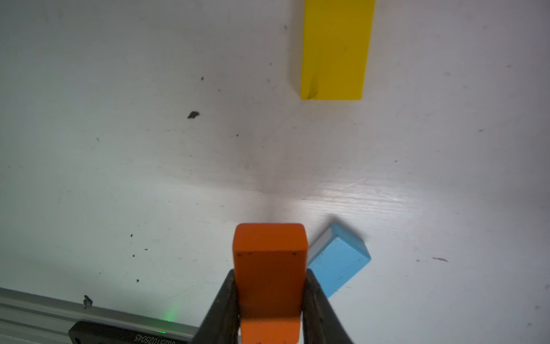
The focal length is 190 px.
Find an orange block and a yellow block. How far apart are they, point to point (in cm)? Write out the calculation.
Orange block: at (270, 246), depth ~ 7.7 cm
Yellow block: at (339, 20), depth ~ 8.7 cm
Difference across the image ~ 9.7 cm
Depth difference = 8.7 - 7.7 = 1.0 cm
Total distance = sqrt(difference across the image**2 + depth difference**2) = sqrt(9.7**2 + 1.0**2) = 9.8 cm
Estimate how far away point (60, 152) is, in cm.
14.9
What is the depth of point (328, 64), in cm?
9.3
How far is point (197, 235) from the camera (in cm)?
15.7
